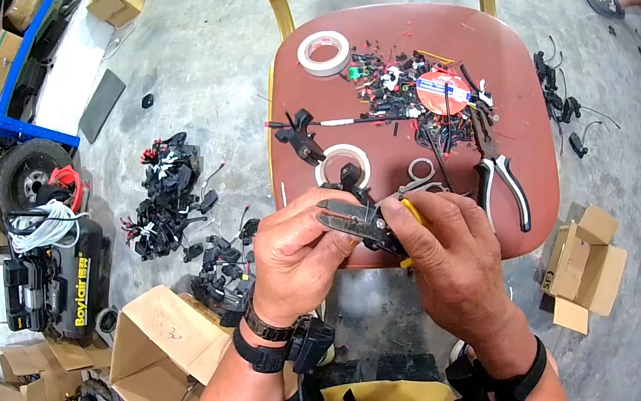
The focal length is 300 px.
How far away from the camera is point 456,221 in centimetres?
21.3

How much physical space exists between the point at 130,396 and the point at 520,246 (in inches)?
39.91

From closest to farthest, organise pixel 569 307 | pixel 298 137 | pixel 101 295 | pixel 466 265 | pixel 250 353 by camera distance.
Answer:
pixel 466 265, pixel 250 353, pixel 298 137, pixel 569 307, pixel 101 295

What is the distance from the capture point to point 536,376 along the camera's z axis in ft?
0.64

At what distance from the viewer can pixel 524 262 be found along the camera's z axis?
0.68m

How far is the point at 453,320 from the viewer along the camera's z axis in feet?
0.69

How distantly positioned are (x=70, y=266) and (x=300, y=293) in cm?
104.9

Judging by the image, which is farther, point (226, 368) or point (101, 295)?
point (101, 295)

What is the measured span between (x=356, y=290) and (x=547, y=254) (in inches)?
22.56

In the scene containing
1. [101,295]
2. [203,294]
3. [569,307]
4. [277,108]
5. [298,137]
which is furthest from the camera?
[101,295]

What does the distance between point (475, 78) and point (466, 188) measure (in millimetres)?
151

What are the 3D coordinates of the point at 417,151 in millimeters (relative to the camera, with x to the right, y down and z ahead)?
(115, -59, 340)

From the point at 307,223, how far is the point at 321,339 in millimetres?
140

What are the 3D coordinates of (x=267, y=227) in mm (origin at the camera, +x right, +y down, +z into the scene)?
(-42, 21, 235)

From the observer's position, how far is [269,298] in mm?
239

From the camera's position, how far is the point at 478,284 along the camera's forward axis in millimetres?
198

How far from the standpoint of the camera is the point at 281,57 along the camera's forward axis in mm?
408

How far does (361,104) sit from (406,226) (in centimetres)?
20.6

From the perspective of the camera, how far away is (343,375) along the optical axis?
2.219ft

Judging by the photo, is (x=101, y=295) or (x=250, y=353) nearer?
(x=250, y=353)

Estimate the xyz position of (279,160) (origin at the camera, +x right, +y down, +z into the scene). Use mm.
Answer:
(-53, -52, 381)

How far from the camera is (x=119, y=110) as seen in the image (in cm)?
108.8

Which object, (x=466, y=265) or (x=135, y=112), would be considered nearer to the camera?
(x=466, y=265)
